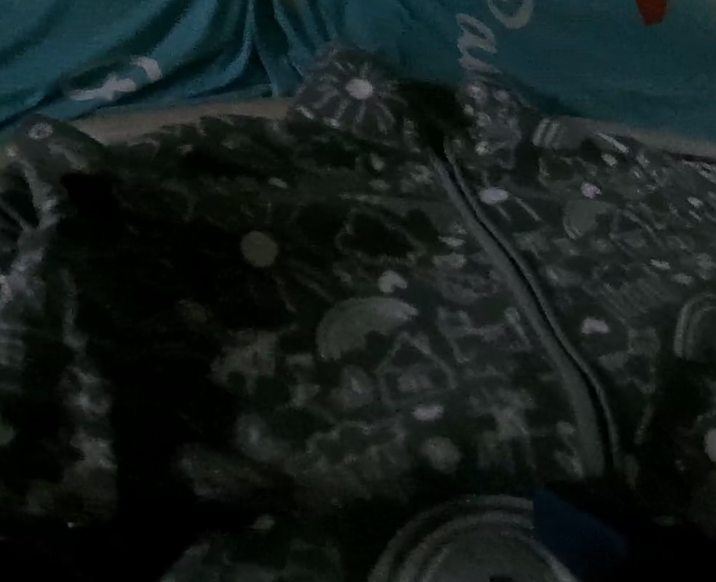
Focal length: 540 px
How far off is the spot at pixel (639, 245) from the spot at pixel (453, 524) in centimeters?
19
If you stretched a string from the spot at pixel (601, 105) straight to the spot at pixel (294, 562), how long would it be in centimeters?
46
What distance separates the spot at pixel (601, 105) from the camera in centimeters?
43
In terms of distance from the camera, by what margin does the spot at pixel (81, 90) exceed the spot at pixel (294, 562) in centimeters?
22
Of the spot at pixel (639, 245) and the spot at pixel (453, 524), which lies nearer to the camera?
spot at pixel (453, 524)
